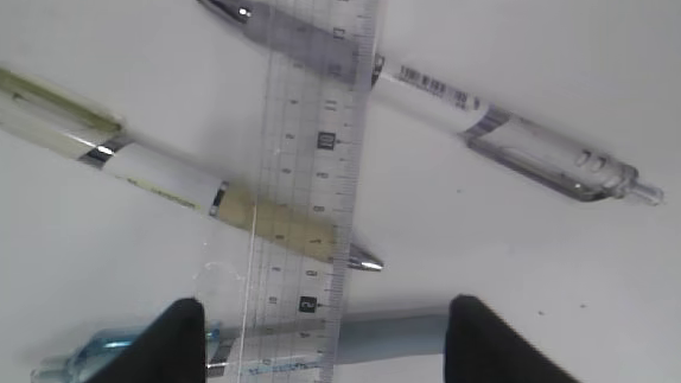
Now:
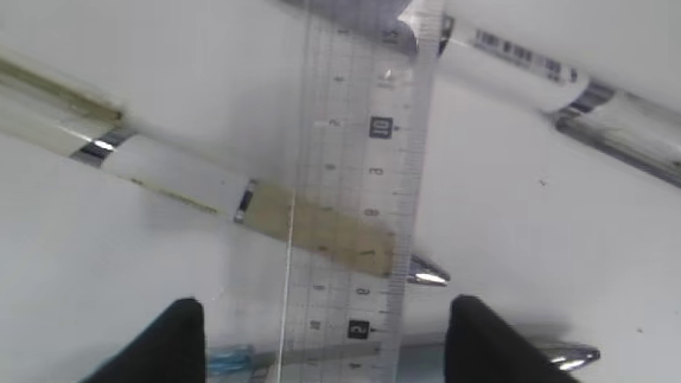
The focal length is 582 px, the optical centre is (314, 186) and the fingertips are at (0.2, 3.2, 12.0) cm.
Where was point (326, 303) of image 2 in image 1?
[281, 282]
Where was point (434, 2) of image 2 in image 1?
[368, 46]
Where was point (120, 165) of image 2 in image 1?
[118, 167]
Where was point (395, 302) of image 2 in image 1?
[338, 282]
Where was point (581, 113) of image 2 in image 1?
[484, 133]
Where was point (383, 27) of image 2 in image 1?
[329, 63]
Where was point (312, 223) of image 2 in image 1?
[271, 217]
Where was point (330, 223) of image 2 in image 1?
[285, 217]
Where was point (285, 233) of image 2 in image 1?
[249, 224]
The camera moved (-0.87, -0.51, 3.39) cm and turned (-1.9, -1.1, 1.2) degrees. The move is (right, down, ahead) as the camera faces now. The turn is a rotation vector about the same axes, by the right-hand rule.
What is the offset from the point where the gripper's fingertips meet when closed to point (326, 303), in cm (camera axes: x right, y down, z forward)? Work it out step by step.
Match in image 1: (281, 282)
Lens distortion: small
With the camera's turn undone = (281, 282) rotated by (1.9, 1.1, -1.2) degrees = (294, 263)
Shift in y = 263 - 303 = -40 px
Pixels from centre = 263 - 186 = 77 px
Depth = (focal length · move down - pixels from centre · move ahead) / shift = (582 · (-0.51) - 77 · 3.39) / (-40) = (-296.82 - 261.03) / (-40) = -557.85 / (-40) = 13.9 cm
Right of the camera = (x - centre x) · depth / focal length = (326 - 314) · 13.9 / 582 = 0.3 cm
Down from the camera = (y - centre y) · depth / focal length = (303 - 186) · 13.9 / 582 = 2.8 cm
From the fingertips = (right, down, depth) - fingertips = (0.3, 2.8, 13.9) - (0.2, 3.2, 12.0) = (0.1, -0.4, 1.9) cm
Is that point where the fingertips would close? no
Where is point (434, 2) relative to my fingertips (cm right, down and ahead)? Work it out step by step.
Match in image 1: (368, 46)
Lens distortion: small
With the camera's turn undone = (368, 46) rotated by (1.9, 1.1, -1.2) degrees = (377, 24)
Shift in x = 377 - 434 = -57 px
Pixels from centre = 377 - 314 = 63 px
Depth = (focal length · move right - pixels from centre · move ahead) / shift = (582 · (-0.87) - 63 · 3.39) / (-57) = (-506.34 - 213.57) / (-57) = -719.91 / (-57) = 12.6 cm
Right of the camera = (x - centre x) · depth / focal length = (434 - 314) · 12.6 / 582 = 2.6 cm
Down from the camera = (y - centre y) · depth / focal length = (2 - 186) · 12.6 / 582 = -4.0 cm
From the fingertips = (right, down, depth) - fingertips = (2.6, -4.0, 12.6) - (0.2, 3.2, 12.0) = (2.4, -7.2, 0.6) cm
Is that point where the fingertips would close? no
